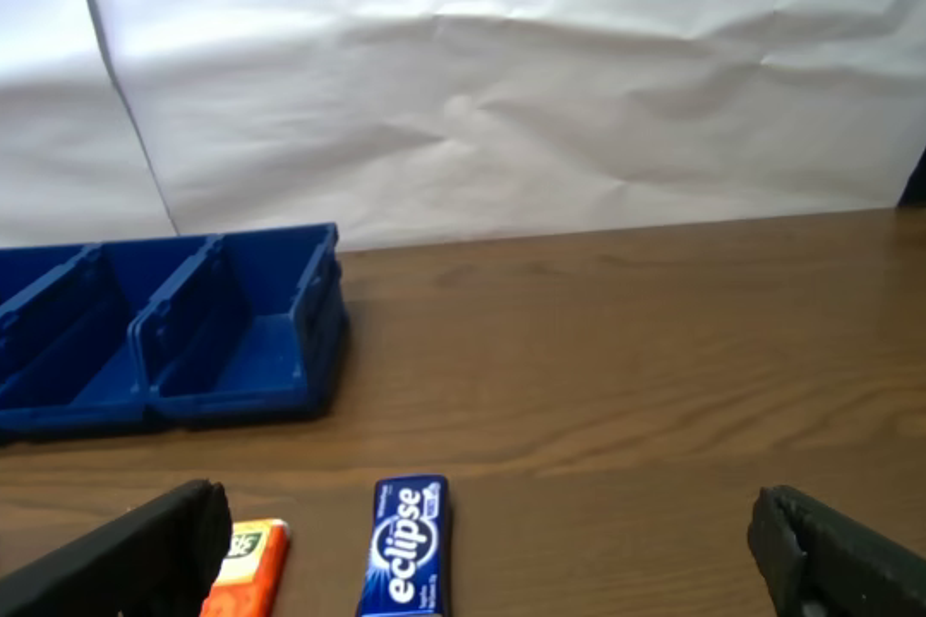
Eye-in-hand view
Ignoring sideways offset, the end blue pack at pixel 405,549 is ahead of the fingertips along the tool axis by 97 mm.
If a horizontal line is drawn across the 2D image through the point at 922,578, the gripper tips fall above it.
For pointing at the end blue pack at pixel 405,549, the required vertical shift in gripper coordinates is down.
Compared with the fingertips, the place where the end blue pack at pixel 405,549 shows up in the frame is lower.
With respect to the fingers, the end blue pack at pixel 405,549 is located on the left.
